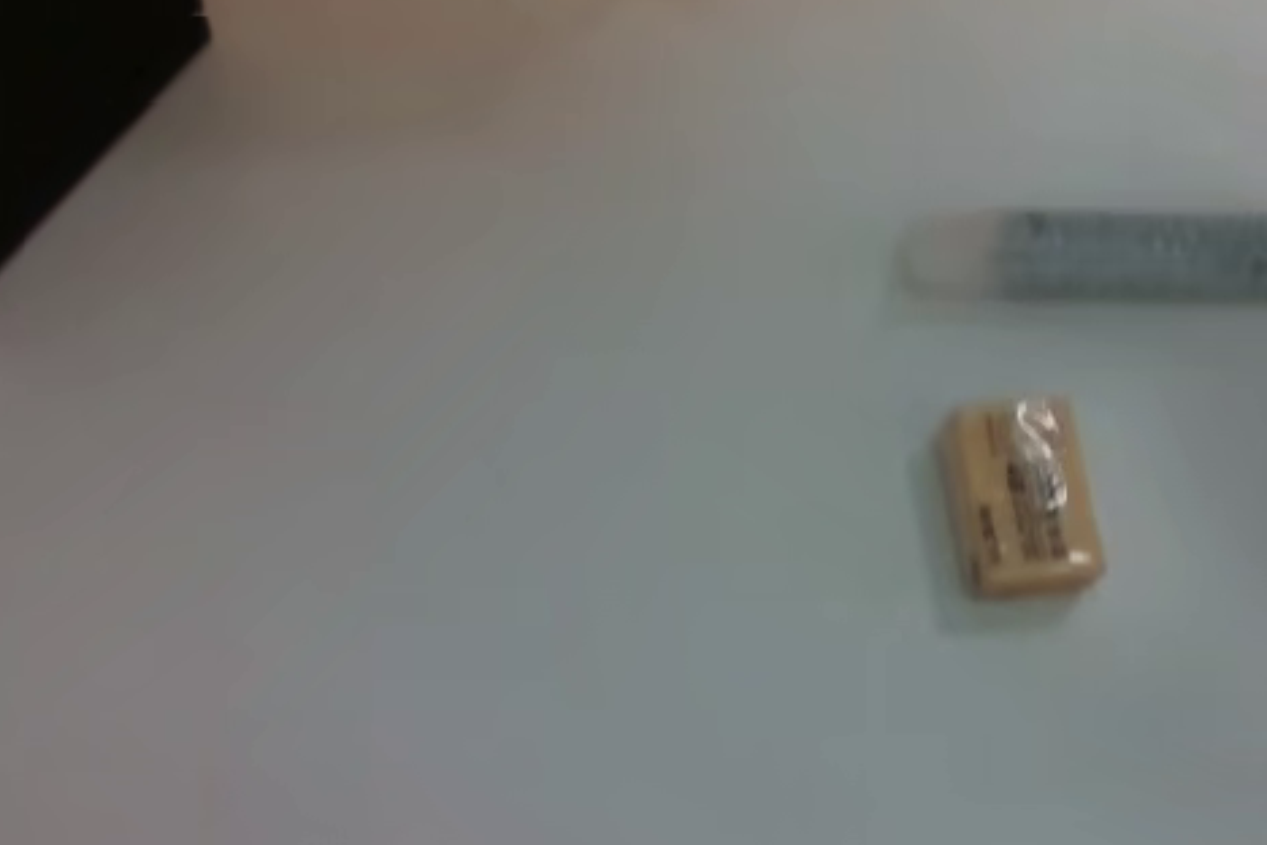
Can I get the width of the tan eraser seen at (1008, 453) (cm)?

About 2.4cm across.

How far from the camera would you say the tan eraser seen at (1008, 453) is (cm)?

That's 28.8cm.

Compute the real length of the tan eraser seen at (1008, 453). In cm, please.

I'd put the tan eraser seen at (1008, 453) at 3.5cm.

